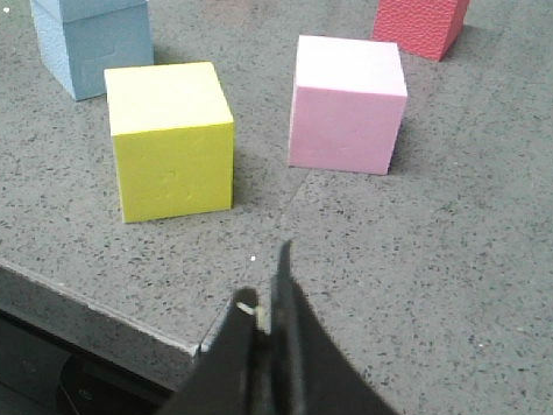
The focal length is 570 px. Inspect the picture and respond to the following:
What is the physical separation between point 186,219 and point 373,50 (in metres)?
0.15

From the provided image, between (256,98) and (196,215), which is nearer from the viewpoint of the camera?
(196,215)

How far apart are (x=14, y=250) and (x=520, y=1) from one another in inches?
20.45

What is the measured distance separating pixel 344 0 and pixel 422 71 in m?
0.14

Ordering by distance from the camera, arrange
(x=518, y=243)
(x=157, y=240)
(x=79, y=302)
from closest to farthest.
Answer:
(x=79, y=302) < (x=157, y=240) < (x=518, y=243)

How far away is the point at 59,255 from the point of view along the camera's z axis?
0.29m

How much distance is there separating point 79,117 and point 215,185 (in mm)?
129

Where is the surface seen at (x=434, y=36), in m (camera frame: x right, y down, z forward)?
(0.126, -0.136, 0.457)

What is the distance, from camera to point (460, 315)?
289 mm

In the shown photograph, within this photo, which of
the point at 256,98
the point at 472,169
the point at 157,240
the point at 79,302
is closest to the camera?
the point at 79,302

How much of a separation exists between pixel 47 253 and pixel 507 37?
1.394 ft

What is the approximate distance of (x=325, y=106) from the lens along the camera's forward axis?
1.068ft

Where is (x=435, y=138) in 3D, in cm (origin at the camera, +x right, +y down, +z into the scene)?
(10.9, -4.7, 39.4)

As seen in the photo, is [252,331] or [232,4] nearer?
[252,331]

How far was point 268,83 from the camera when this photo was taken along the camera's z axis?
1.399 feet

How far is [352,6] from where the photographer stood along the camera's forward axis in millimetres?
533

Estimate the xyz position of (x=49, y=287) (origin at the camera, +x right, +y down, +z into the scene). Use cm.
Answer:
(-11.1, 3.9, 28.1)

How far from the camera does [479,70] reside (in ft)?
1.52

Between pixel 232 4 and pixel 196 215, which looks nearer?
pixel 196 215

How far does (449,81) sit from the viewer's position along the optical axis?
0.45 metres

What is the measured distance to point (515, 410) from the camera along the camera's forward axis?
0.26 meters

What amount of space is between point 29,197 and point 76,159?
0.04 m

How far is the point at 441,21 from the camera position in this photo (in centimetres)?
44.6
